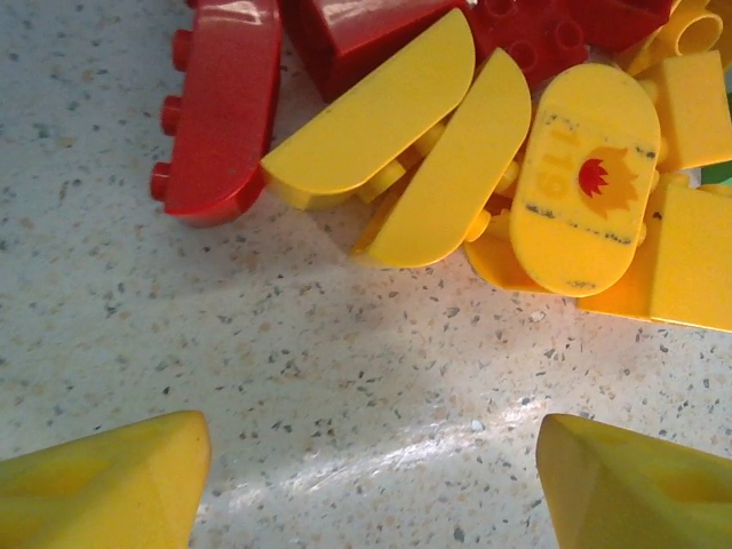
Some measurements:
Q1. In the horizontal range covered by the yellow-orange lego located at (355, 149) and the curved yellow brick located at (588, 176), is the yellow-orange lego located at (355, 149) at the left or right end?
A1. left

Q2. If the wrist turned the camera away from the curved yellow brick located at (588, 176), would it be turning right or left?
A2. left

